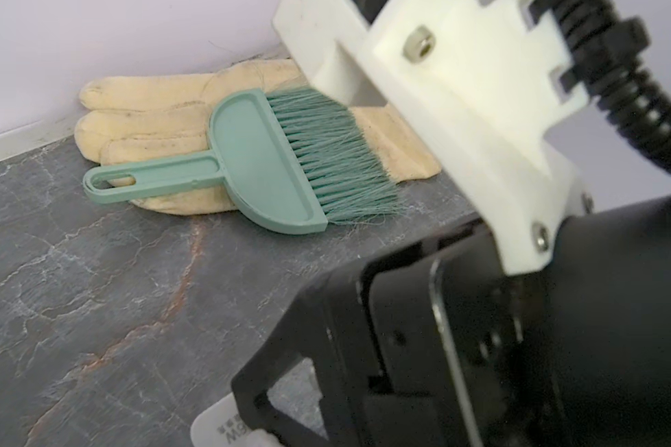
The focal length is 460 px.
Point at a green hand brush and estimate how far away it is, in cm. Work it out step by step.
Pixel: (293, 162)
Endpoints: (91, 169), (377, 158)
Size in the image = sqrt((377 - 91)**2 + (169 - 158)**2) = 286 px
True size ~ 19.8 cm
Distance from the camera = focal length * true size / size in the image = 460 * 19.8 / 286 = 31.8 cm
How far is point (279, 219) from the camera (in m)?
0.30
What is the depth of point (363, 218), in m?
0.33
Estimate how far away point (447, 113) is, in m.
0.08
